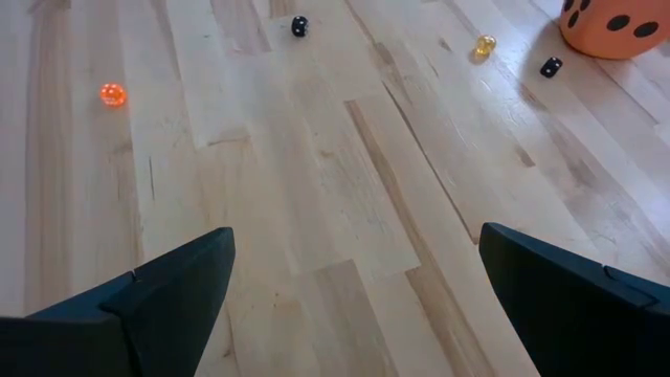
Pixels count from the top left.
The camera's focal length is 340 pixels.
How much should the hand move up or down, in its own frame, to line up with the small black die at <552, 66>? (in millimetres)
It's 50 millimetres up.
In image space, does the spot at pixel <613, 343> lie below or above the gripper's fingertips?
In the photo, the spot at pixel <613, 343> is below the gripper's fingertips.
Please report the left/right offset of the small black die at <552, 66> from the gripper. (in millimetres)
From here, 202 millimetres right.
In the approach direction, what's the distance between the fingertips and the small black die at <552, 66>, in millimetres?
Roughly 252 millimetres.
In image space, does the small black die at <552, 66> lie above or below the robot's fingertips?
In the camera image, the small black die at <552, 66> is above the robot's fingertips.
